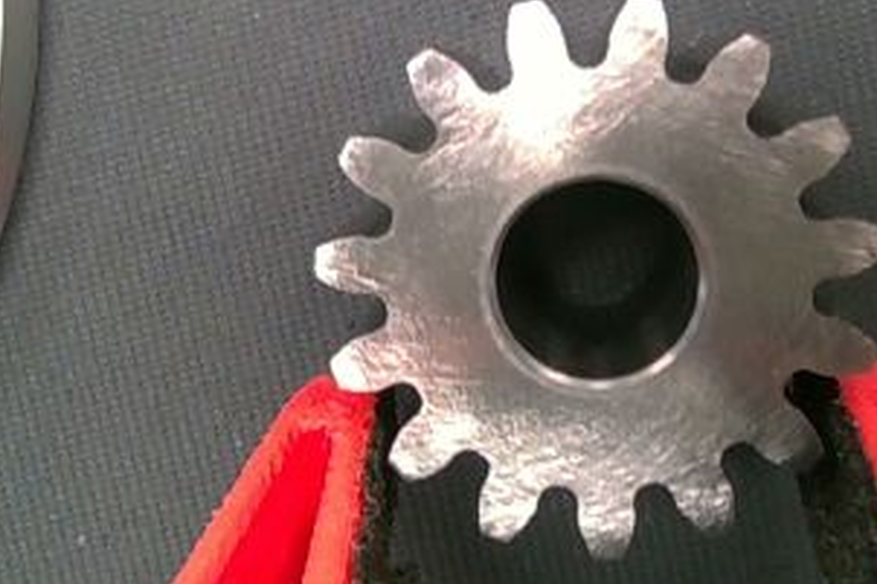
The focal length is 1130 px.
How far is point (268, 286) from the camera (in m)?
0.106
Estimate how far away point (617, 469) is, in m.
0.083
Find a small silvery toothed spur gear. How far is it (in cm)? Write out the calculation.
Pixel: (602, 434)
Endpoints: (418, 392), (826, 119)
Apparent size = √((826 − 418)² + (392 − 119)²) = 491 px
Real size ≈ 3.7 cm
Distance from the camera = focal length × real size / apparent size = 1130 × 3.7 / 491 = 8.5 cm
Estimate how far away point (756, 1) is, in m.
0.103
